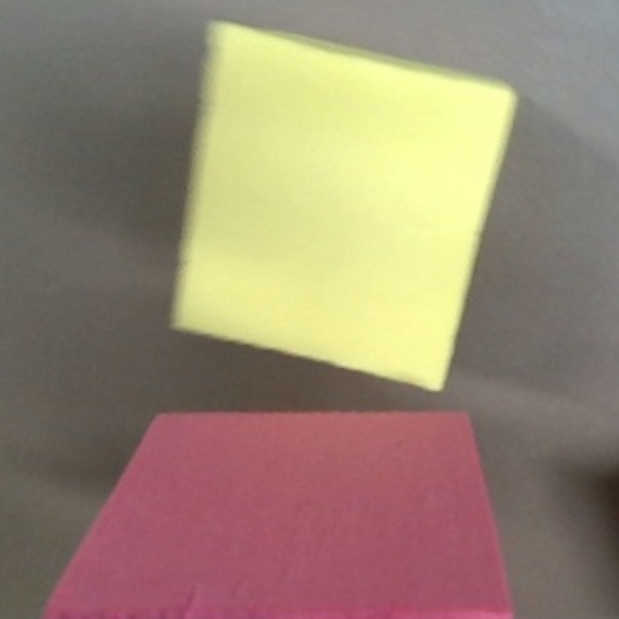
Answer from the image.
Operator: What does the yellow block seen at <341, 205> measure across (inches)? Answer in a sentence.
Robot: A gripper closing on the yellow block seen at <341, 205> needs an opening of about 2.3 inches.
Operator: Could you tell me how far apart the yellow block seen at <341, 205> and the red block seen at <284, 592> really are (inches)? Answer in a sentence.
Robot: The direct distance between the yellow block seen at <341, 205> and the red block seen at <284, 592> works out to 3.3 inches.
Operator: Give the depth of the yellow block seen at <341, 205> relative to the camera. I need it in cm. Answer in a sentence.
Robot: The range from the camera to the yellow block seen at <341, 205> is 16.2 centimeters.
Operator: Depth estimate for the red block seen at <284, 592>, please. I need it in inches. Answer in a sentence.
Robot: The estimated depth of the red block seen at <284, 592> from the camera is 4.1 inches.
